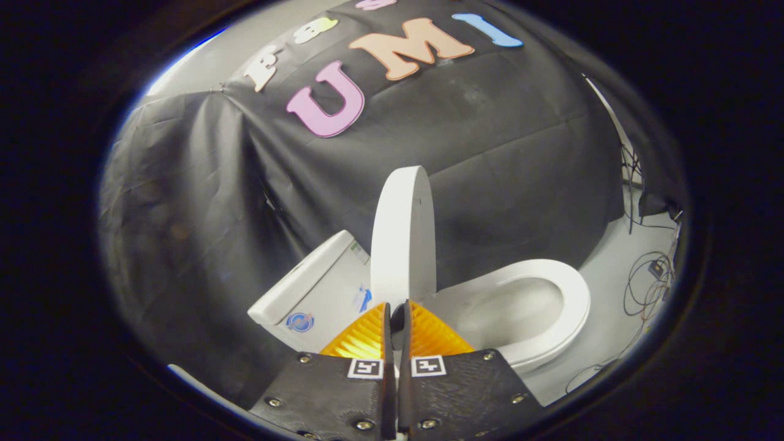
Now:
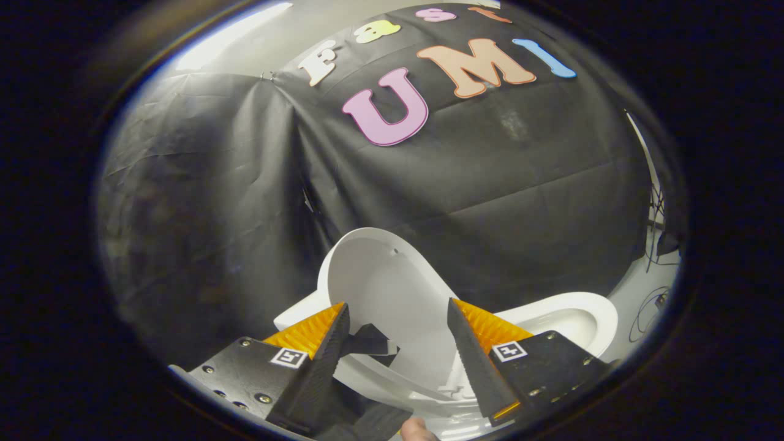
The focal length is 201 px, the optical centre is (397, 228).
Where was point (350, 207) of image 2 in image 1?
[306, 199]
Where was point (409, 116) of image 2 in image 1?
[347, 105]
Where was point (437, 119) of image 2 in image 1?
[374, 103]
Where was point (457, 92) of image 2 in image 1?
[388, 75]
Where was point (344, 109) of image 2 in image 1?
[288, 108]
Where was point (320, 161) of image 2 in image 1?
[273, 161]
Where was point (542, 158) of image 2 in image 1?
[485, 127]
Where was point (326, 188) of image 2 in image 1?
[283, 185]
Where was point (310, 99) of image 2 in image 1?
[258, 104]
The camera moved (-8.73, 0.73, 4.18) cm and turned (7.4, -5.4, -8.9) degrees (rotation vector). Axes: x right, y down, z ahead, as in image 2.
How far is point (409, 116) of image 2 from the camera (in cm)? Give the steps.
In image 1: (347, 105)
Lens distortion: too large to triangulate
Estimated depth ≈ 58.6 cm
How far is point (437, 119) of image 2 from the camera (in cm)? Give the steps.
In image 1: (374, 103)
Lens distortion: too large to triangulate
Estimated depth ≈ 55.7 cm
